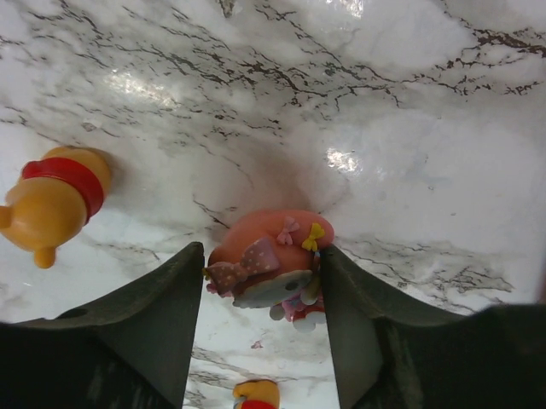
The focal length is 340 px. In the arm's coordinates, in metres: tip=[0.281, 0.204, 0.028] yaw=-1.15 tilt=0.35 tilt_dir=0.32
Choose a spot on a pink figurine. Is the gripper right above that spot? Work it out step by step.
Pink figurine: pixel (262, 264)
Spot straight below the gripper: (261, 250)
Error right in the image ≈ 0.000 m
Error up in the image ≈ 0.011 m (measured parallel to the ground, though from here the point appears below the landing spot)
Image right, in the arm's axes = (cos(yaw), sin(yaw)) = (cos(-1.15), sin(-1.15)) = (0.408, -0.913)
Image up, in the arm's axes = (-sin(yaw), cos(yaw)) = (0.913, 0.408)
Move = error right * image right + error up * image up = 0.000 * (0.408, -0.913) + 0.011 * (0.913, 0.408) = (0.010, 0.004) m
New position = tip + move = (0.281, 0.204) + (0.010, 0.004) = (0.291, 0.208) m
Distance to move = sqrt(0.010^2 + 0.004^2) = 0.011 m
Lined up (within 0.02 m)? 0.011 < 0.02, so yes
